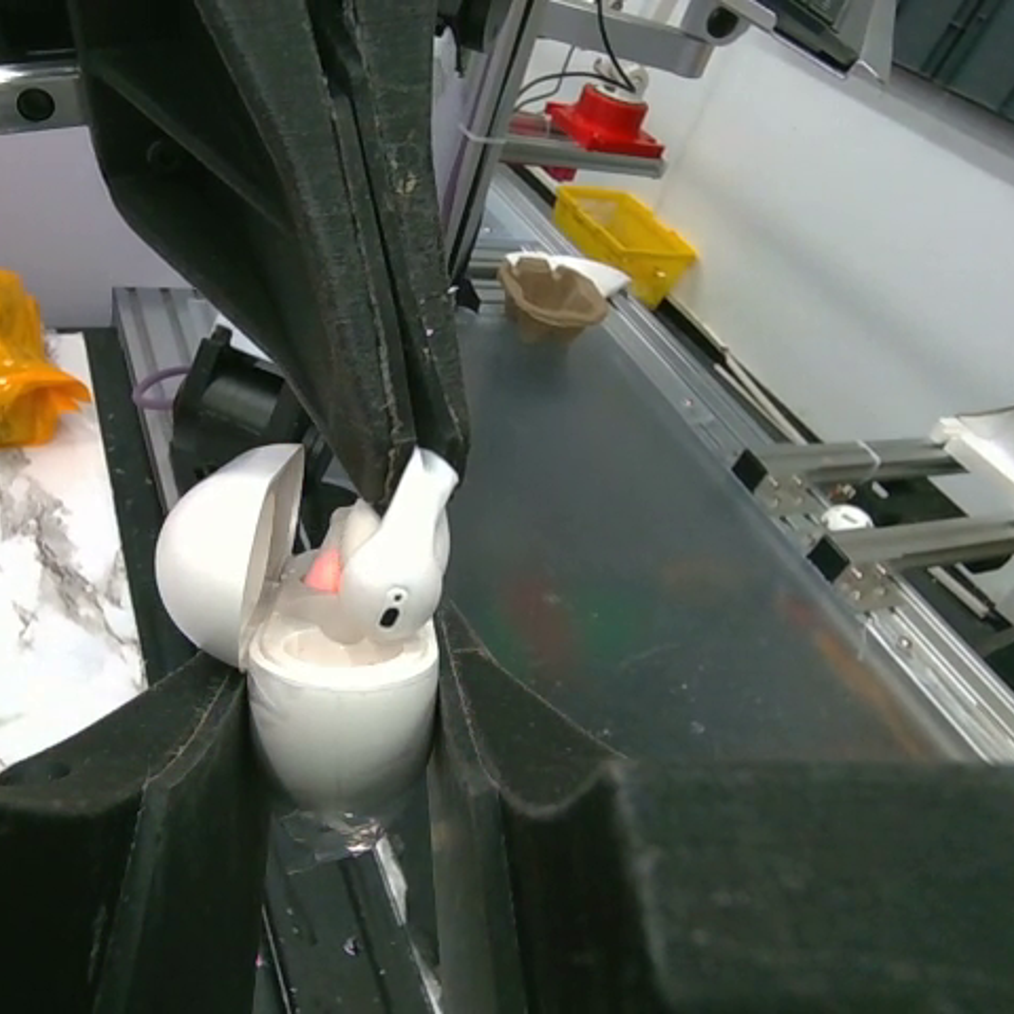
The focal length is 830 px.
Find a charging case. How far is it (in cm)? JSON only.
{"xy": [343, 712], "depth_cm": 9.3}
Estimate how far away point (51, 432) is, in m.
0.58
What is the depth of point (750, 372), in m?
2.67
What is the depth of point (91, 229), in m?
0.67
